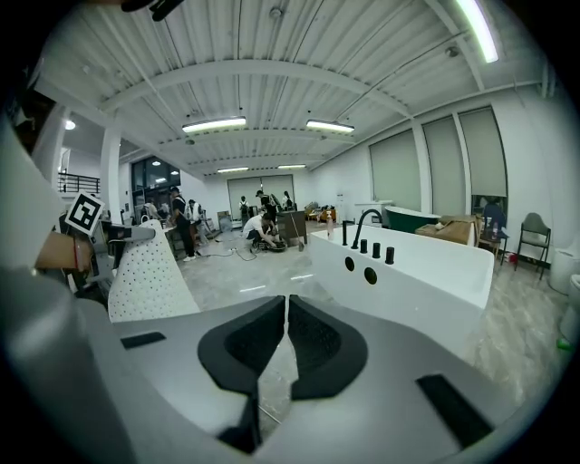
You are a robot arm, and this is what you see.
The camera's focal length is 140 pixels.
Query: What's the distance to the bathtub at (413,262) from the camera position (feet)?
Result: 1.9
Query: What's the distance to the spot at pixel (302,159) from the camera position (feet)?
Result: 17.1
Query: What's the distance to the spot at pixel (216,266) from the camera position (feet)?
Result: 7.3
